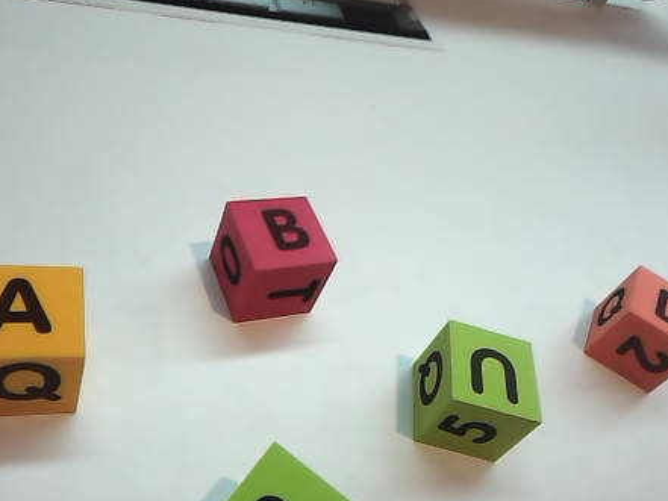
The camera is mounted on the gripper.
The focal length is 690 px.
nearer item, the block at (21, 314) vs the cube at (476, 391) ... the block
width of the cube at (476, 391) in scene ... 7.5 cm
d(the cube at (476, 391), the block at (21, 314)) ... 22.2 cm
